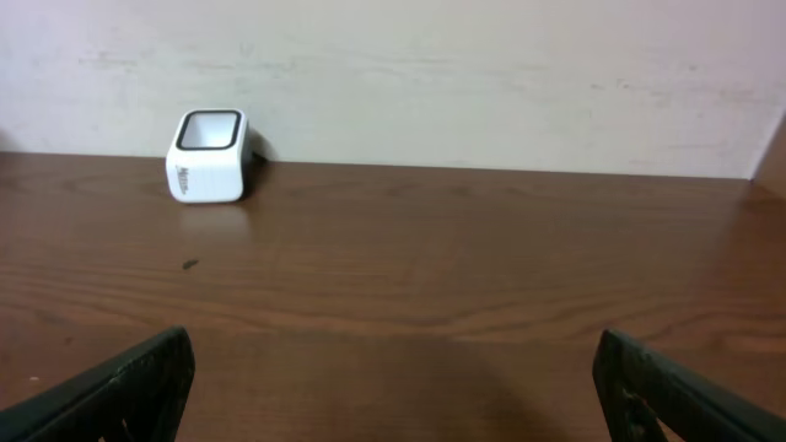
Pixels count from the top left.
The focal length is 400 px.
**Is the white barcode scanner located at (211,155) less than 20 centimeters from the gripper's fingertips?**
Nope

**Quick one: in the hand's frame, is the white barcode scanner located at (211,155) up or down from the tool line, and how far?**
5.6 centimeters down

